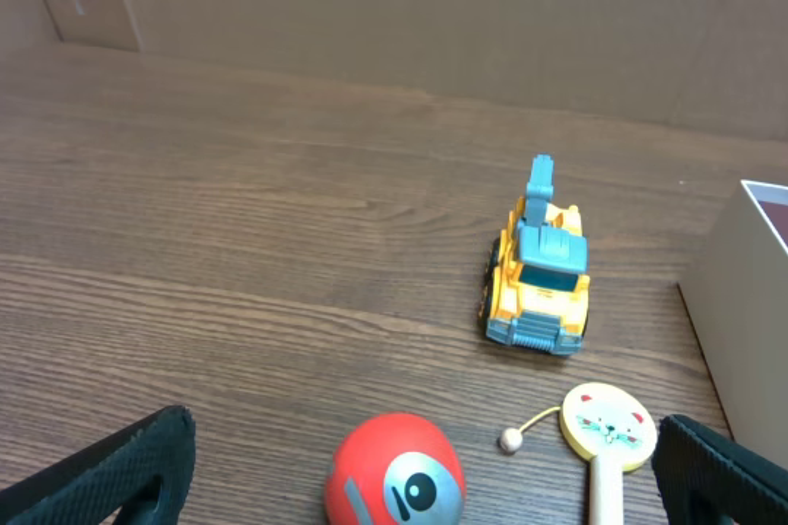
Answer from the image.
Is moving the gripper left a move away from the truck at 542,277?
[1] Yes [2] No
[1] Yes
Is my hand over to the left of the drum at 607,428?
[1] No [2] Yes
[2] Yes
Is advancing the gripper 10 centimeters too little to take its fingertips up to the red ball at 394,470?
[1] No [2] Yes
[1] No
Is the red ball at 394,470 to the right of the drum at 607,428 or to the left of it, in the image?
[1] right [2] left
[2] left
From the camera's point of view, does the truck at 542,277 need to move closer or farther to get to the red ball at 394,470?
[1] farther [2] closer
[2] closer
